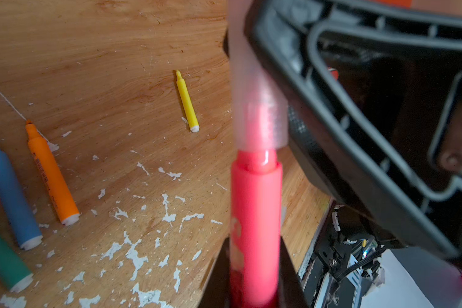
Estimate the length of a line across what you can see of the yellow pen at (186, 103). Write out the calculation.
Real span ~ 12.1 cm
Opposite edges: (176, 70), (195, 132)
Span in pixels = sqrt((195 - 176)**2 + (132 - 70)**2) = 65 px
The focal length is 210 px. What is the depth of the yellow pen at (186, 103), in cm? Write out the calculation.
Distance = focal length * real span / span in pixels = 210 * 12.1 / 65 = 39.1 cm
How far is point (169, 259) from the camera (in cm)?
25.4
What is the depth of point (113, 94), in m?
0.313
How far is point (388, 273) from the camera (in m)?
0.445
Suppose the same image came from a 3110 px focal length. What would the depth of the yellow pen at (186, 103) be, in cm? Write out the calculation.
Distance = focal length * real span / span in pixels = 3110 * 12.1 / 65 = 578.9 cm
